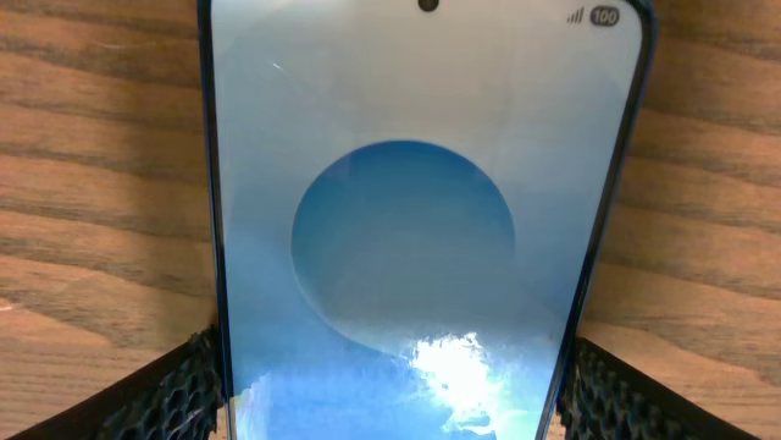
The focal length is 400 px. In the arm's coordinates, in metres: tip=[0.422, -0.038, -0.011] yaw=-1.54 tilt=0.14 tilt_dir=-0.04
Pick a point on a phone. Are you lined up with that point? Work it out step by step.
Phone: pixel (419, 120)
Going straight down, the gripper lands at: (389, 361)
Error right in the image ≈ 0.005 m
Error up in the image ≈ 0.057 m
Image right, in the arm's axes = (cos(yaw), sin(yaw)) = (cos(-1.54), sin(-1.54)) = (0.031, -1.000)
Image up, in the arm's axes = (-sin(yaw), cos(yaw)) = (1.000, 0.031)
Move = error right · image right + error up · image up = 0.005 · (0.031, -1.000) + 0.057 · (1.000, 0.031) = (0.057, -0.003) m
Goal = tip + move = (0.422, -0.038) + (0.057, -0.003) = (0.479, -0.041) m
Length of the move = √(0.057² + (-0.003)²) = 0.057 m
Lined up (within 0.02 m)? 0.057 ≥ 0.02, so no
